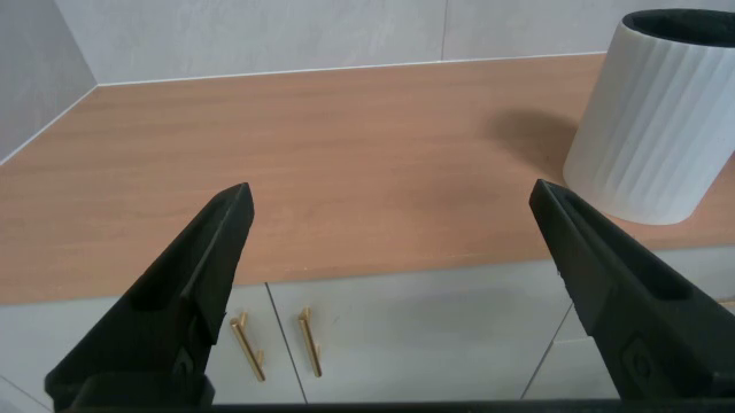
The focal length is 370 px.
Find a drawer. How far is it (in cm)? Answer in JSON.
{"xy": [430, 336], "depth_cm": 54.6}
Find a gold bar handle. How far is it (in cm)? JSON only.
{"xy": [238, 322], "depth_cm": 44.4}
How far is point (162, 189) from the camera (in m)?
0.508
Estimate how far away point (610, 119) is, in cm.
40.6
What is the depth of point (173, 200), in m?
0.492
